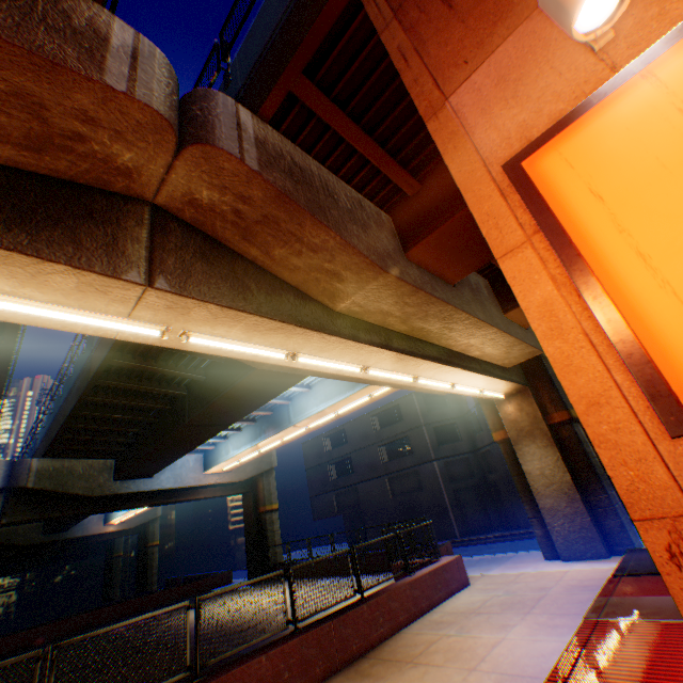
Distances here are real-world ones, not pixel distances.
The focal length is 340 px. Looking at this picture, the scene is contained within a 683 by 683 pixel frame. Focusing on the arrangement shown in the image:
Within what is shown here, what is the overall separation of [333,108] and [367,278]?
289cm

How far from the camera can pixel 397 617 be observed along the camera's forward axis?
373 inches

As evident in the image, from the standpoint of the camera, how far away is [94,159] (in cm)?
424

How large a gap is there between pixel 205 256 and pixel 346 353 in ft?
11.7

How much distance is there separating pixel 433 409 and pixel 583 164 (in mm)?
31127

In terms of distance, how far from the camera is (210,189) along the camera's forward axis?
500 cm

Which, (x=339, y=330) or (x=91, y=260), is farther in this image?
(x=339, y=330)

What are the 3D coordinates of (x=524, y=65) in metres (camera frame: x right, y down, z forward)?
(1.24, -1.86, 2.31)

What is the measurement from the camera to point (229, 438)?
72.8ft

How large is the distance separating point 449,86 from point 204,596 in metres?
9.40

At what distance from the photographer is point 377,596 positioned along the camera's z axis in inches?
368

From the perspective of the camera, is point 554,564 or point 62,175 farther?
point 554,564

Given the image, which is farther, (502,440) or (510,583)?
(502,440)

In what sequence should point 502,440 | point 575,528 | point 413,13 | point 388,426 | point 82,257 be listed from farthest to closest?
point 388,426 → point 502,440 → point 575,528 → point 82,257 → point 413,13

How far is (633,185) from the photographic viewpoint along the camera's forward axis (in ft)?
5.23

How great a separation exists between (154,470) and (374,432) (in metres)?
19.6

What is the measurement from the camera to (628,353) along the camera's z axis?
59.0 inches

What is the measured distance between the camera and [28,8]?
11.0 ft

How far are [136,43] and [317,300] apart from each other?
442 cm

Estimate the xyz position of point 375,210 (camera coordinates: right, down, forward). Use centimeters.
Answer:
(73, -282, 737)

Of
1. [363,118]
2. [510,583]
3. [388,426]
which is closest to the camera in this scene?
[363,118]

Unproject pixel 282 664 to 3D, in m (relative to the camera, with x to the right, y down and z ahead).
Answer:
(-1.22, 6.67, 7.05)

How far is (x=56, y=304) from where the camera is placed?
4.39 meters
